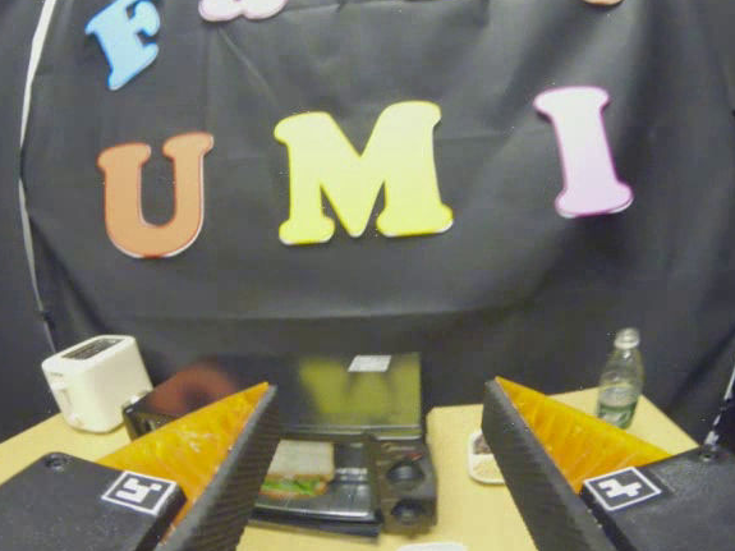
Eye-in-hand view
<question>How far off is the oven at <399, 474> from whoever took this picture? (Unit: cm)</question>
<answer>36.7 centimetres</answer>
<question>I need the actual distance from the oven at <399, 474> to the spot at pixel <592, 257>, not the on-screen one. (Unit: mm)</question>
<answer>619 millimetres</answer>
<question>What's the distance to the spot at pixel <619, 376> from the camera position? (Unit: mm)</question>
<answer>455 millimetres</answer>
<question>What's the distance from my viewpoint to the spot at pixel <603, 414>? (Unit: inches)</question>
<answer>18.5 inches</answer>
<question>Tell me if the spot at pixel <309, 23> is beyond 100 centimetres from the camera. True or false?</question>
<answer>false</answer>
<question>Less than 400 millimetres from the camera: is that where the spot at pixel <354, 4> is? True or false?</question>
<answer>false</answer>
